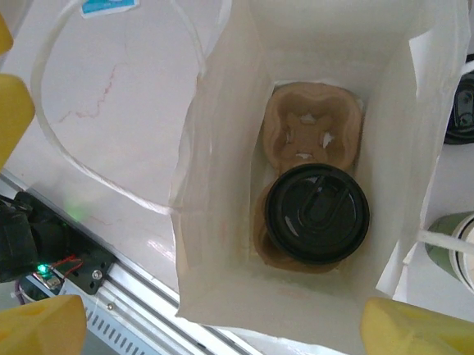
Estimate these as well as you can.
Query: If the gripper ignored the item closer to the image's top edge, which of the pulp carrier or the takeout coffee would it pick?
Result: The takeout coffee.
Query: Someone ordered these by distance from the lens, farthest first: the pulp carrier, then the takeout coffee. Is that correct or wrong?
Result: Correct.
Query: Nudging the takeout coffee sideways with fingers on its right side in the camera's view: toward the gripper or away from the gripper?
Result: Toward the gripper.
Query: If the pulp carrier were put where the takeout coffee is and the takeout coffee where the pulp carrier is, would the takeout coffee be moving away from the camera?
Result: Yes.
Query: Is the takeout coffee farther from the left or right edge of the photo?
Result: Left.
